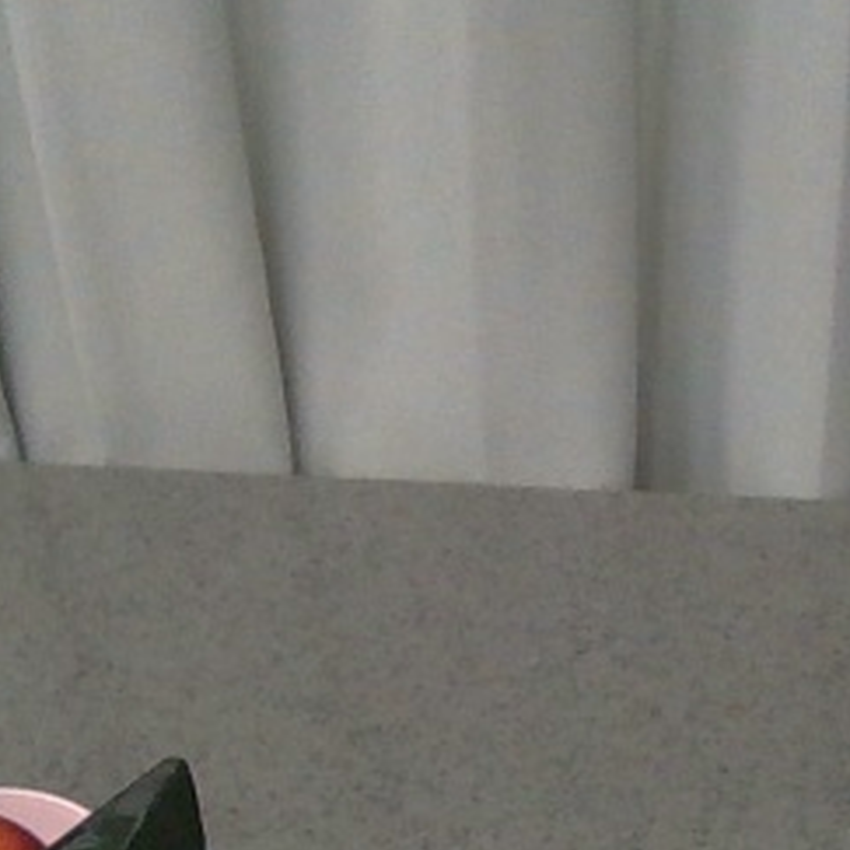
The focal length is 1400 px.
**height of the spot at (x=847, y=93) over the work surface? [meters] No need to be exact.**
0.20m

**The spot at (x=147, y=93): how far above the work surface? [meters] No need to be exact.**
0.20m

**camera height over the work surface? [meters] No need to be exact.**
0.36m

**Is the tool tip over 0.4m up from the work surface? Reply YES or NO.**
NO

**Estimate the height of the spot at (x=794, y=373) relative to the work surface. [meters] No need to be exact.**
0.06m

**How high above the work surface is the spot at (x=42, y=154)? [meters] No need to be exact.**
0.18m

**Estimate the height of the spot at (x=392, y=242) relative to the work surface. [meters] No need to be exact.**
0.13m

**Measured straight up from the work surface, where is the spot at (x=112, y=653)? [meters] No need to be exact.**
0.00m

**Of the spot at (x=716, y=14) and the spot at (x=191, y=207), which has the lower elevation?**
the spot at (x=191, y=207)

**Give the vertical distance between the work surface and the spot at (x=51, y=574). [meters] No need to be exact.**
0.00m

